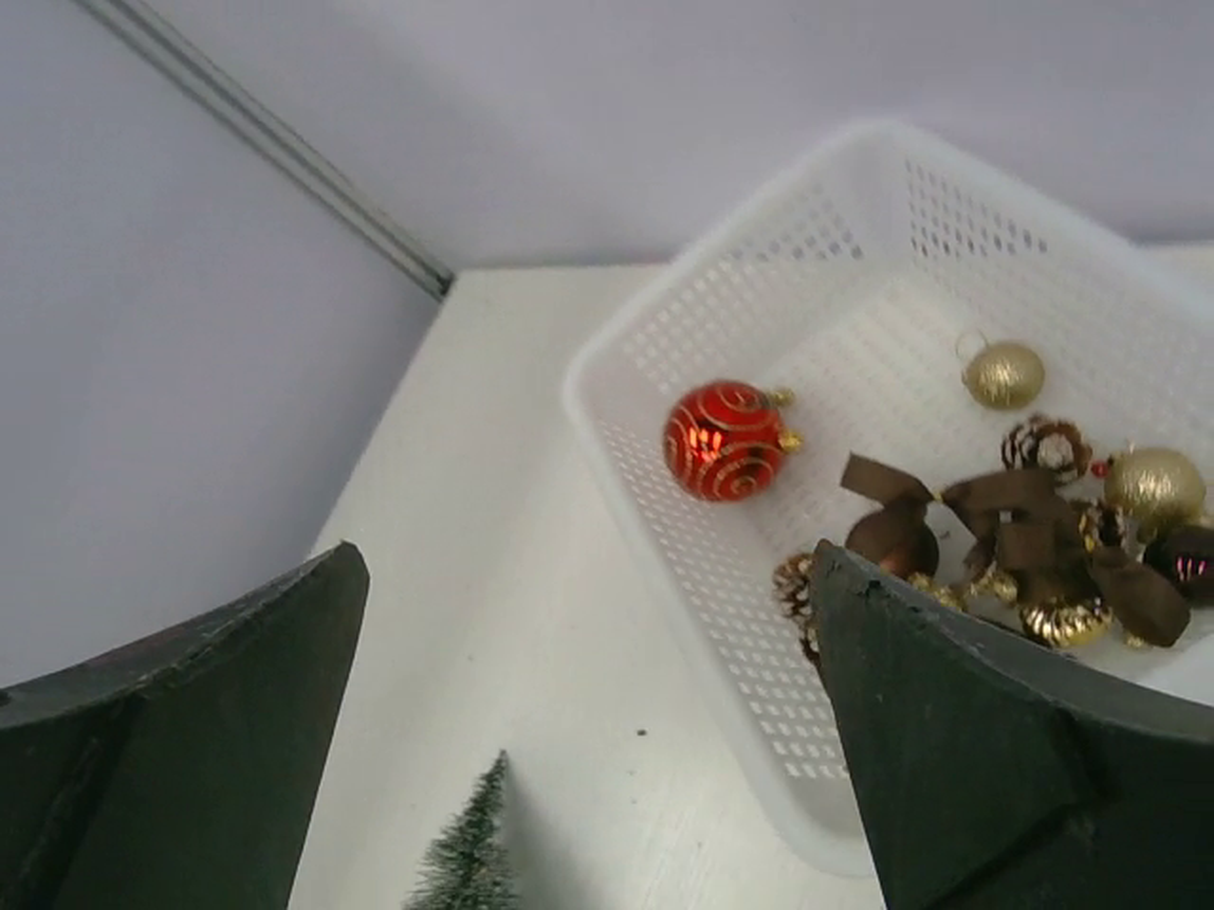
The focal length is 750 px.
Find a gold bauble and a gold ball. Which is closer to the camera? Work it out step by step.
Gold bauble: at (1152, 484), depth ≈ 33.3 cm
Gold ball: at (1006, 374), depth ≈ 39.6 cm
Depths: 33.3 < 39.6
Closer: gold bauble
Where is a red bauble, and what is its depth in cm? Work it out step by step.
Position in the image: (727, 444)
Opposite edges: (664, 441), (799, 441)
Apparent size = 799 − 664 = 135 px
True size ≈ 8.1 cm
Depth = focal length × true size / apparent size = 750 × 8.1 / 135 = 45.0 cm
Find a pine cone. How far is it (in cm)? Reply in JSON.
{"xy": [1048, 444], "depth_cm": 36.2}
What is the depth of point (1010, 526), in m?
0.35
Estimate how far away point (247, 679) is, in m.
0.10
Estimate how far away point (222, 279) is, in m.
0.73
